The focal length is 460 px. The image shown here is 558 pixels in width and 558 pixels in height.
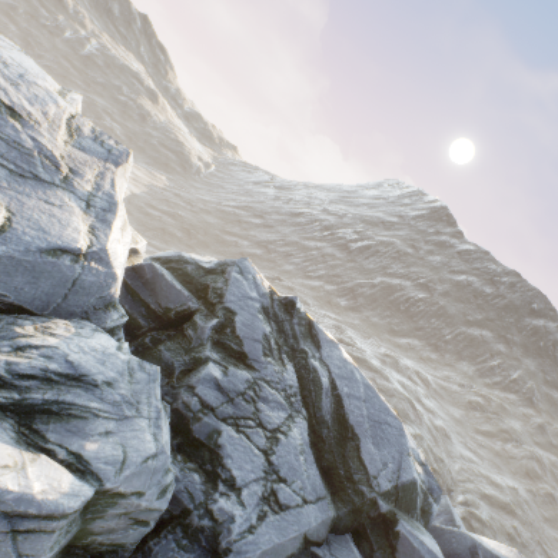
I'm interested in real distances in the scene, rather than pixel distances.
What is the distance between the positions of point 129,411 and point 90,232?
18.2 ft

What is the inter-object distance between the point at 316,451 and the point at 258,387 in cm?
342

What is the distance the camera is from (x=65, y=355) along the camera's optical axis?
11.7m

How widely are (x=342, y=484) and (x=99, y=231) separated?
38.5 feet

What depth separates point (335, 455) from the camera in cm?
1672

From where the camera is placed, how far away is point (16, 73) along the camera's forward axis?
1671cm

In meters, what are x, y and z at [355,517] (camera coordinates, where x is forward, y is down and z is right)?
(15.66, 8.46, 2.77)

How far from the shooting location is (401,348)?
7526cm

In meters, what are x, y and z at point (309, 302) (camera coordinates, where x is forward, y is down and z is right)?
(74.70, 4.10, 5.50)

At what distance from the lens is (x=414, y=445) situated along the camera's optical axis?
63.9ft

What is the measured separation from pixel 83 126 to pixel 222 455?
12757mm

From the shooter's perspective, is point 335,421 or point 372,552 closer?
point 372,552

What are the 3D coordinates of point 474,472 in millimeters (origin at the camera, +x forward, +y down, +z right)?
(42947, 19562, 19687)

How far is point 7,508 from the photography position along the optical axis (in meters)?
8.25

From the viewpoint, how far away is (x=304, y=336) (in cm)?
1945

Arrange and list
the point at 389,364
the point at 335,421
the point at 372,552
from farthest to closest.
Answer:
the point at 389,364 → the point at 335,421 → the point at 372,552

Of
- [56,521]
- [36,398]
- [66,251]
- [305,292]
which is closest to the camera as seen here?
[56,521]

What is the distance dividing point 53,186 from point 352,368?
12.7 metres

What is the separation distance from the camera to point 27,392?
10503mm

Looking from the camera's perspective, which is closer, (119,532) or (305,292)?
(119,532)

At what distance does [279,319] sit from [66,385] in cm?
969

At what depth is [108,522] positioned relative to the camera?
10.5 meters

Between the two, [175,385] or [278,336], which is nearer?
[175,385]
